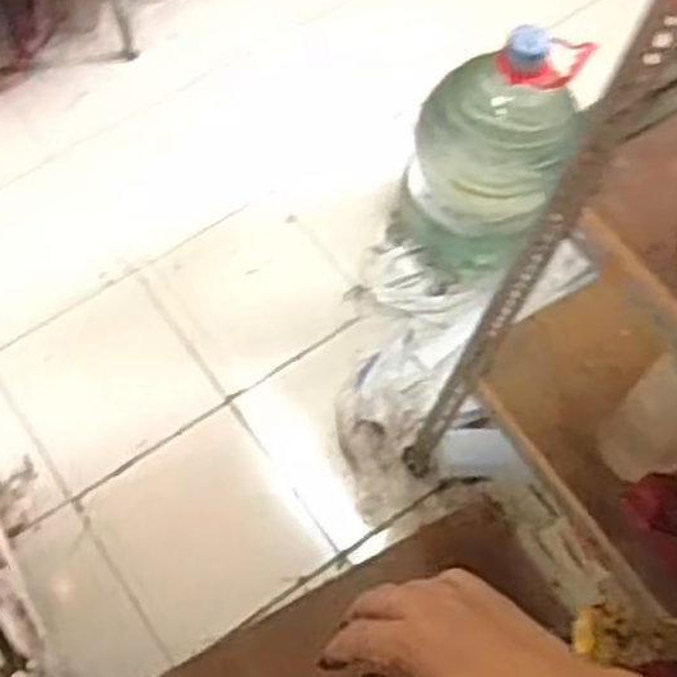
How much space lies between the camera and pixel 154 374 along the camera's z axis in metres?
1.69

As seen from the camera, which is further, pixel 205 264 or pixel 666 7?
pixel 205 264

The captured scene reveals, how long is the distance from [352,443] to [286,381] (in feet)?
0.56

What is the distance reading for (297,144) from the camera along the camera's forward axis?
7.098 ft

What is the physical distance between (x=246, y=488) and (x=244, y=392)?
0.584 feet

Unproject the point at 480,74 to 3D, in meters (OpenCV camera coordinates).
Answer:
(0.205, -0.399, 1.494)

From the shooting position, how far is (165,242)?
6.732 feet

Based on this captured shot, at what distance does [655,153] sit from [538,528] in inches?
30.70

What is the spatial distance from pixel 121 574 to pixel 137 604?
0.171ft

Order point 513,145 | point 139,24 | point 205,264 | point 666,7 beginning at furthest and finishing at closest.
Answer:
1. point 139,24
2. point 205,264
3. point 513,145
4. point 666,7

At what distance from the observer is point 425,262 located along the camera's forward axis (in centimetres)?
177.4

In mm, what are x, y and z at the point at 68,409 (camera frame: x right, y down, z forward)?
(-470, 124, 1633)

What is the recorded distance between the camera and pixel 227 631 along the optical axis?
4.849ft

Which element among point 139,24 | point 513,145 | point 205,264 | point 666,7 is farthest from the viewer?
point 139,24

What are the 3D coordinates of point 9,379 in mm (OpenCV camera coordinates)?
(-575, 72, 1628)

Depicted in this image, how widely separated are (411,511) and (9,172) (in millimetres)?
1008

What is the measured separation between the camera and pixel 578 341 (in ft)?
4.09

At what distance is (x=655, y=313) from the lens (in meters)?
0.88

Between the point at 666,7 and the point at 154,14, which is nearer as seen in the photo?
the point at 666,7

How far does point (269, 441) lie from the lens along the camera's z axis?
5.403 ft

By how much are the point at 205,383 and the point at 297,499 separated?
0.835 ft

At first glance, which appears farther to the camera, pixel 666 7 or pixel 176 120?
pixel 176 120

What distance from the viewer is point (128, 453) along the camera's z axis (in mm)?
1608
